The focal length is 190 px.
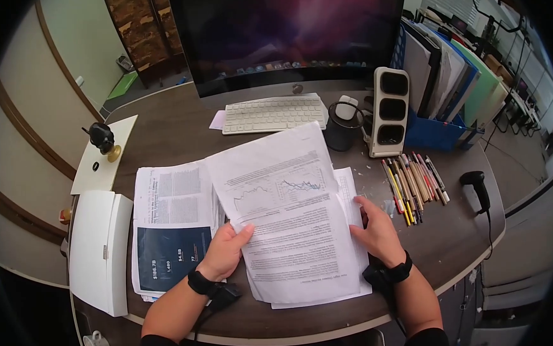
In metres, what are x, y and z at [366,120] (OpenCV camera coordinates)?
(0.255, -0.147, 0.493)

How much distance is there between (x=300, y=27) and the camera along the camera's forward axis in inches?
12.99

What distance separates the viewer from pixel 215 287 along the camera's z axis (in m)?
0.289

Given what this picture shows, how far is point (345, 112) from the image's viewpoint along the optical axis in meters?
0.521

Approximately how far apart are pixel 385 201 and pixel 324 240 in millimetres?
223

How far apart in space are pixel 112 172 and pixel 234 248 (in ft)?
1.697

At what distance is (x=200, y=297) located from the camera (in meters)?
0.274

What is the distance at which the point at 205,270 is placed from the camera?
0.935ft

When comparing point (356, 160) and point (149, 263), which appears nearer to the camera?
point (149, 263)

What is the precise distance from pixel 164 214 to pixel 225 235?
0.561ft

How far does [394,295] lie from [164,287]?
479 mm

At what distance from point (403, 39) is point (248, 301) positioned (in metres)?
0.710

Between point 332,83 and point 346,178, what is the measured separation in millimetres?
343

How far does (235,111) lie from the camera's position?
53.5 cm

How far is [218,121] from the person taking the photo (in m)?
0.532

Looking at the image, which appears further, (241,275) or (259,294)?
(241,275)

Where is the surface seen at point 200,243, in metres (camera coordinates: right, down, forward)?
(-0.156, 0.145, 0.358)

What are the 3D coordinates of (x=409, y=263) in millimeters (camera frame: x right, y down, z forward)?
(243, 165, 264)

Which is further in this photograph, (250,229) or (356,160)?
(356,160)

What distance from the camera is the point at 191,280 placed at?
0.913ft

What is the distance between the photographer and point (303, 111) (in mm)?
520
